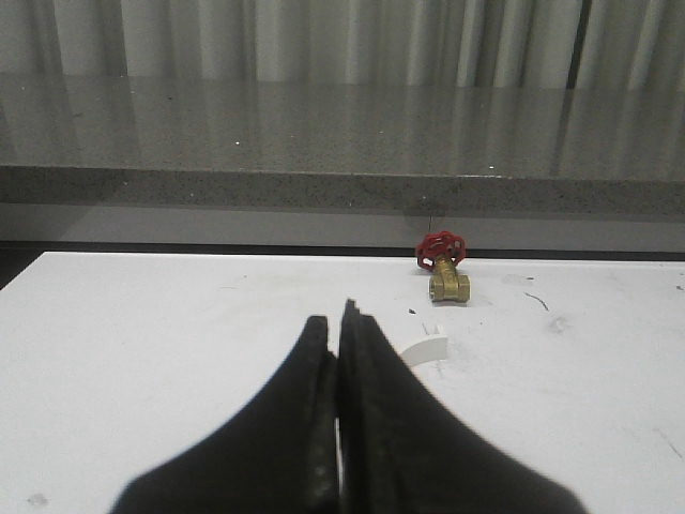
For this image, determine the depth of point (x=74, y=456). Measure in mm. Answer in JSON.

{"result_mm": 321}

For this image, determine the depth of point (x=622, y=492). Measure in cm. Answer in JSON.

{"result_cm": 30.9}

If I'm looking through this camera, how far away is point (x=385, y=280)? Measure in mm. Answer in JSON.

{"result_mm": 536}

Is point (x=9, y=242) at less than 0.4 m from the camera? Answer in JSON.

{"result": false}

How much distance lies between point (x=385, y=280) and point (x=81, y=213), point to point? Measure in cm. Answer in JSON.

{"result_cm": 33.2}

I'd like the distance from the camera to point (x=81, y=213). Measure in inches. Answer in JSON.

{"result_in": 22.3}

